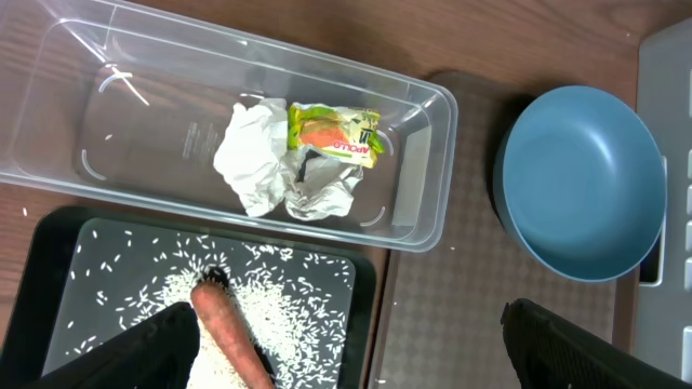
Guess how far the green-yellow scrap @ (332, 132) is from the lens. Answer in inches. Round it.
12 inches

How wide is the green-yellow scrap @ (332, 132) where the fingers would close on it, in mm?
43 millimetres

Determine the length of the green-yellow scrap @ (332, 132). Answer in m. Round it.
0.08 metres

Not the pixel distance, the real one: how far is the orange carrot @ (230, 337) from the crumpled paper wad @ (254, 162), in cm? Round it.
15 centimetres

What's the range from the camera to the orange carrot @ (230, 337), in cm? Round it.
30 centimetres

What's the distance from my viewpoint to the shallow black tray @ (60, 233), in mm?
290 millimetres

